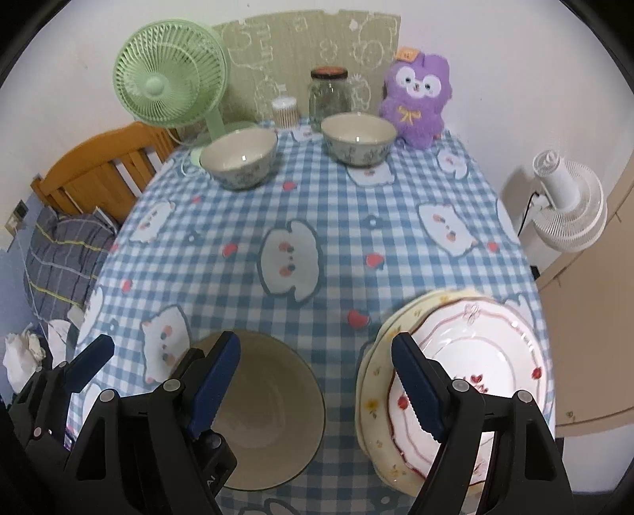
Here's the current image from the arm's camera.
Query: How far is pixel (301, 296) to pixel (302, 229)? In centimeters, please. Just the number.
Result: 9.8
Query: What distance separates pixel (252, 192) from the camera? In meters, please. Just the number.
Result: 0.368
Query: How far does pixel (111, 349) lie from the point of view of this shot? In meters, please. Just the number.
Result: 0.130
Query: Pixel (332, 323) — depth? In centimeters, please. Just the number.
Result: 25.3
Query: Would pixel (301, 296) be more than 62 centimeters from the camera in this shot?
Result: no
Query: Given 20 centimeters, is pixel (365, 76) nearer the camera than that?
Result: no
